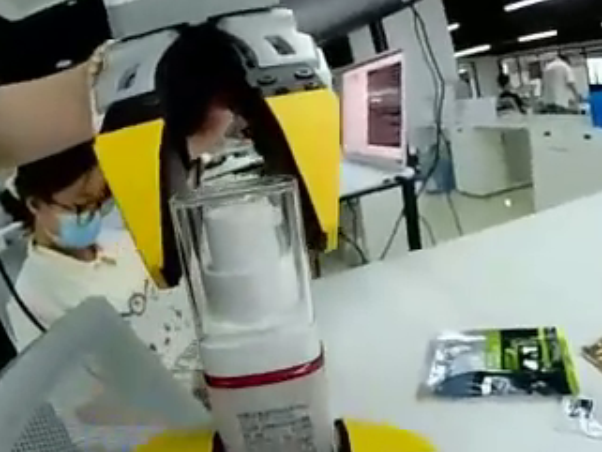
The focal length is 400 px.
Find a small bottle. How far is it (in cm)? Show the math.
Pixel: (239, 231)
Edges: (205, 381), (322, 363)
Span in the image = √((322 - 205)² + (381 - 363)²) = 118 px
Physical span ≈ 2.5 cm
Depth = focal length · physical span / span in the image = 400 · 2.5 / 118 = 8.5 cm
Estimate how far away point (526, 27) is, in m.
4.033
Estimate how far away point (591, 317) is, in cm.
36.2
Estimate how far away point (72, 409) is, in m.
0.240
